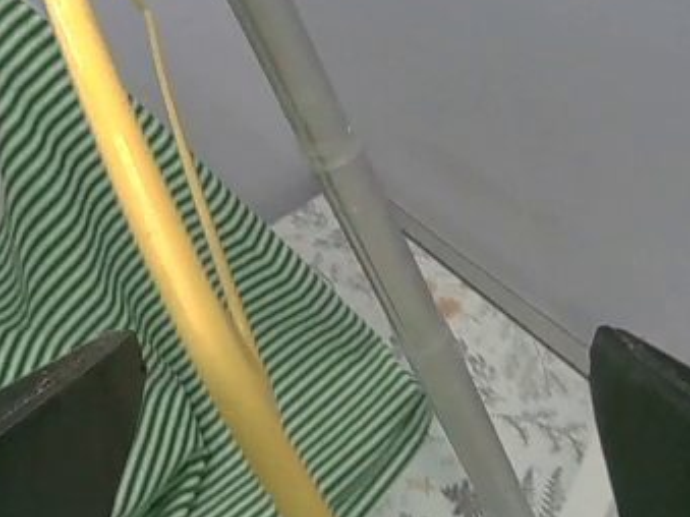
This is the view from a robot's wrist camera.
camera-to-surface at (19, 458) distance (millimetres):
98
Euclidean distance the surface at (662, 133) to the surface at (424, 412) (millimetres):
303
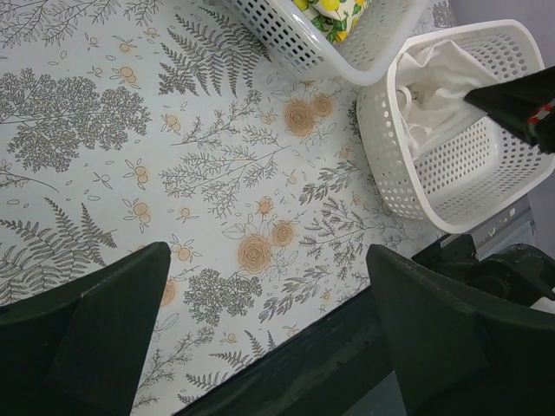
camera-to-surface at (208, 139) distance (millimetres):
359
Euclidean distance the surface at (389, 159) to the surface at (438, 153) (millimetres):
174
